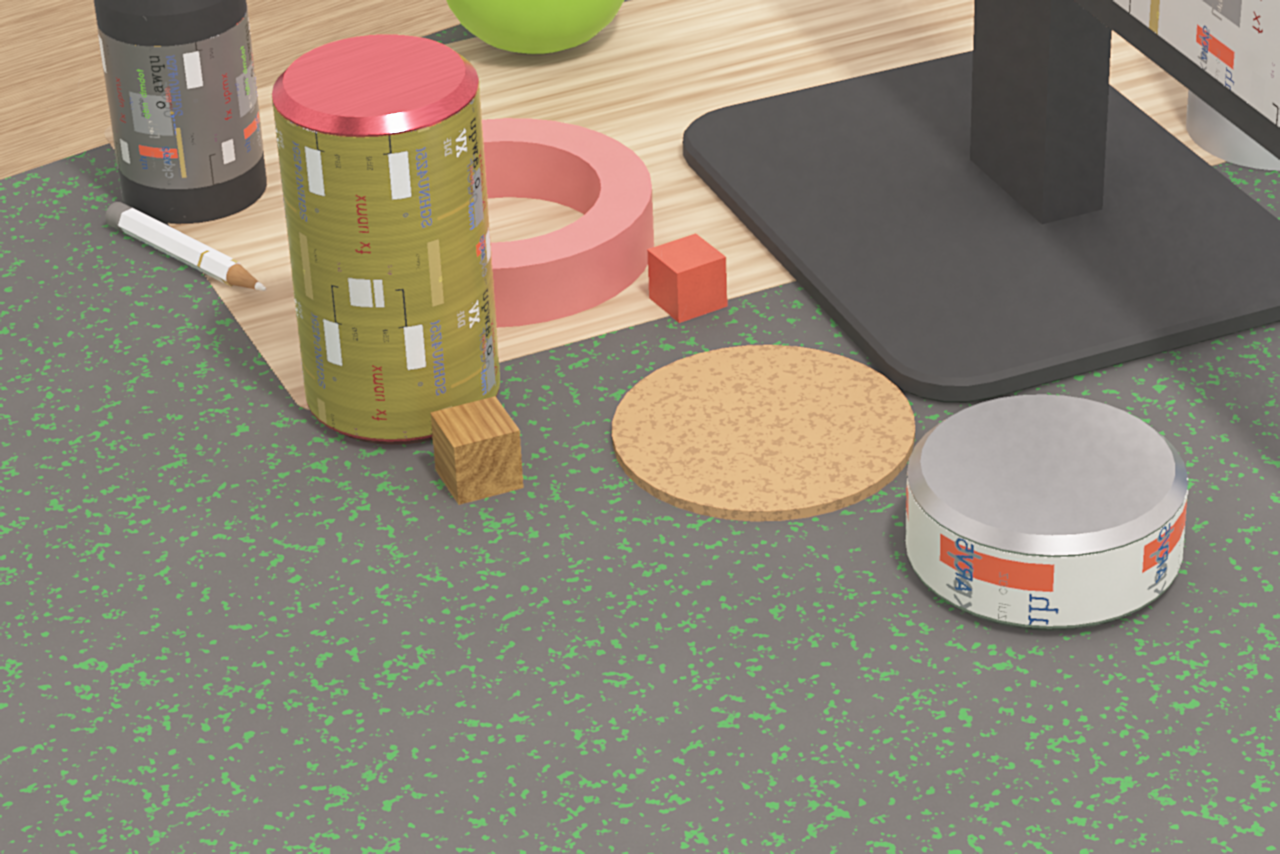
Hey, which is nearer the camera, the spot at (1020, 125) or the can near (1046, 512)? The can near (1046, 512).
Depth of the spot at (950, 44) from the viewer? Around 1255 mm.
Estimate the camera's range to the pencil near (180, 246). Around 1122 mm.
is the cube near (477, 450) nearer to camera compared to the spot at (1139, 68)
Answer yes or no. Yes.
